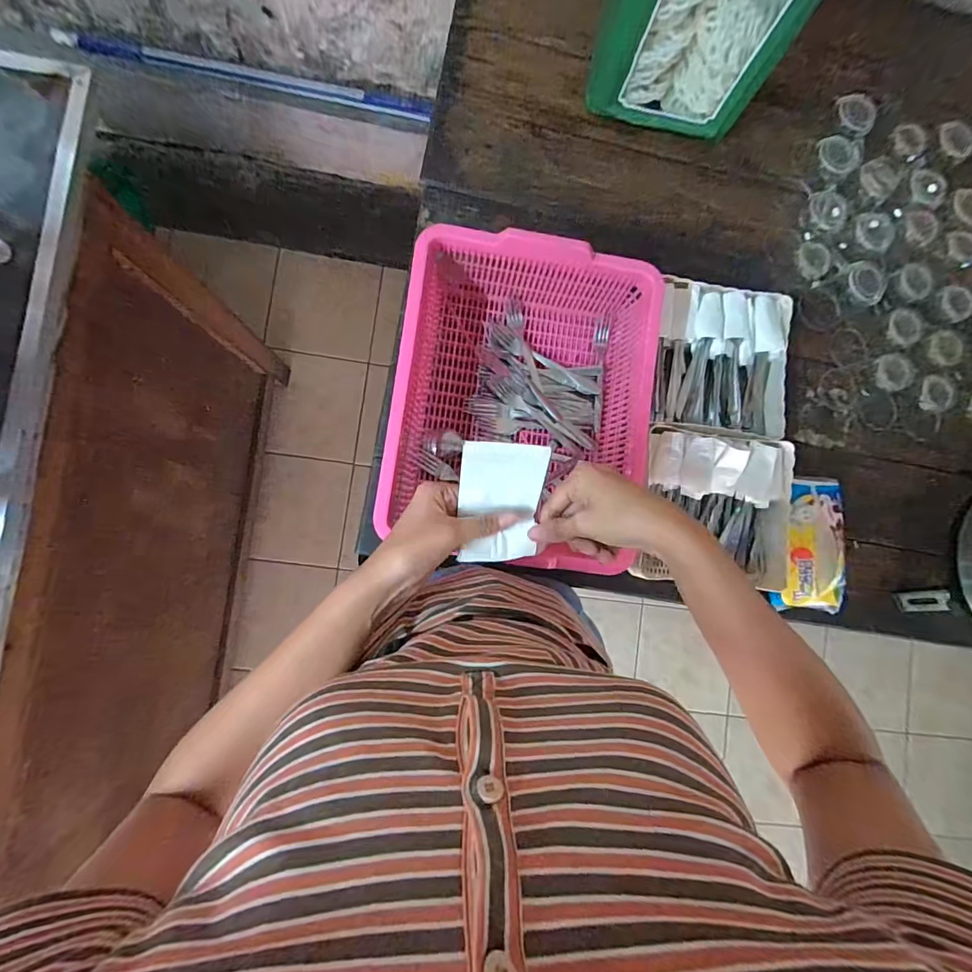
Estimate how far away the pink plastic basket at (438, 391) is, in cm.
61.5
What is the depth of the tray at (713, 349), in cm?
67.8
